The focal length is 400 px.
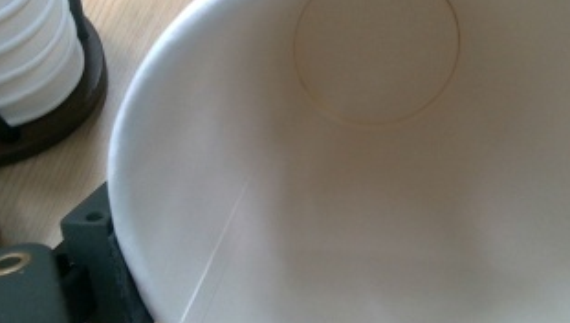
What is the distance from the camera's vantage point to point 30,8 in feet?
0.509

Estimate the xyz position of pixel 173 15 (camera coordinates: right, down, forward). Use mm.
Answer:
(-68, -90, 250)

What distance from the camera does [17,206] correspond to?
18.6 centimetres

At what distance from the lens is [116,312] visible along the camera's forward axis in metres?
0.063

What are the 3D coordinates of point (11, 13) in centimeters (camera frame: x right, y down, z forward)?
(-9.6, -5.2, 14.8)

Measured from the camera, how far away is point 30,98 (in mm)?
180

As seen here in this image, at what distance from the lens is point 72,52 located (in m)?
0.191

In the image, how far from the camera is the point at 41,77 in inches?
7.00

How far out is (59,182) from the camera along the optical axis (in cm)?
19.4

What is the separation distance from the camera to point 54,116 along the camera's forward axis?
0.196 metres

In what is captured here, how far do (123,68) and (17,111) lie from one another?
2.41 inches

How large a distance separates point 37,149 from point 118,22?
9.0cm

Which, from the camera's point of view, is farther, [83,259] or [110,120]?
[110,120]

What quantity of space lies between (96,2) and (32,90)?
0.302 ft
